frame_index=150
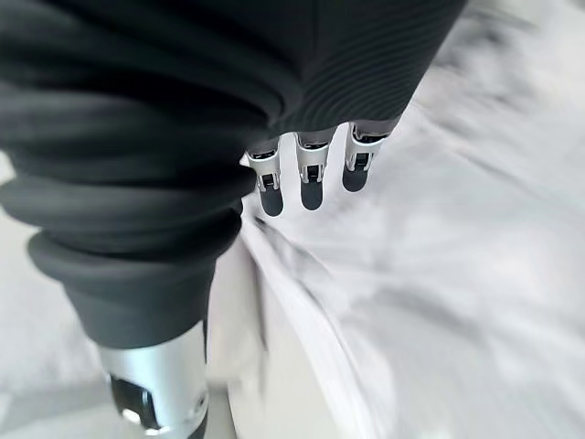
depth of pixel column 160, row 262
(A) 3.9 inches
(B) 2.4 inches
(B)
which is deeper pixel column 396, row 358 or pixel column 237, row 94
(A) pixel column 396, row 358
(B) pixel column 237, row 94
(A)
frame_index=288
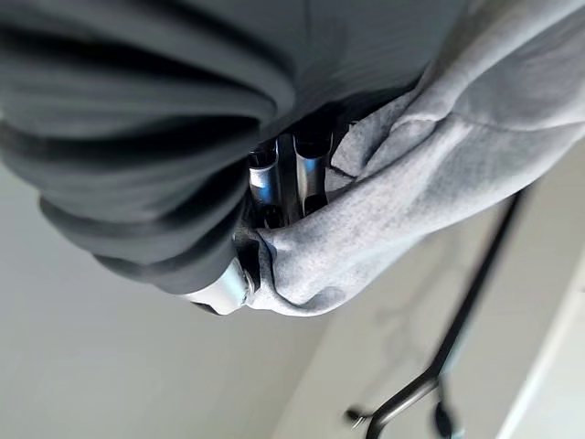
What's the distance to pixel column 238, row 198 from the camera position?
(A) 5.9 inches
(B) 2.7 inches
(B)
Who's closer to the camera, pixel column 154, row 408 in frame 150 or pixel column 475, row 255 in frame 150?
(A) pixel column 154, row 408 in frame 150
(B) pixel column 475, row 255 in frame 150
(A)
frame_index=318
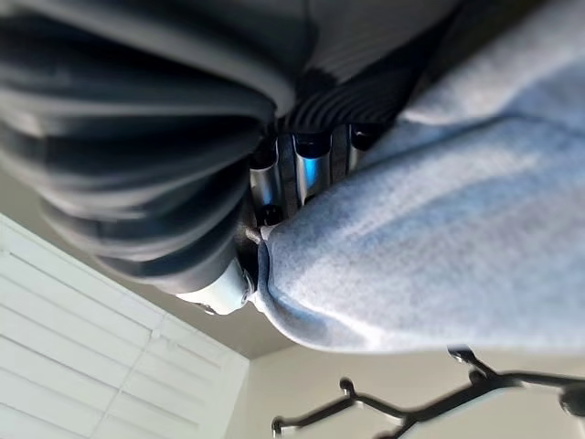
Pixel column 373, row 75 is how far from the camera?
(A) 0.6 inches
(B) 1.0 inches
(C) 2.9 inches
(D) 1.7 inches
(C)
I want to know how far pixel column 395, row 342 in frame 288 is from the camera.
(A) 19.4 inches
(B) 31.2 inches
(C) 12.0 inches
(B)
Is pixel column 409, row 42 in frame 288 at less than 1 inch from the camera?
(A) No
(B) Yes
(A)
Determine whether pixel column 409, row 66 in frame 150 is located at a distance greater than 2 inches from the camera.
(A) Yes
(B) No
(A)
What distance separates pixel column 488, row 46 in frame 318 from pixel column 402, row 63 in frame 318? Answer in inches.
0.7 inches.
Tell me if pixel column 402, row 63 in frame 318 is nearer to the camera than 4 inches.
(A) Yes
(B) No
(A)
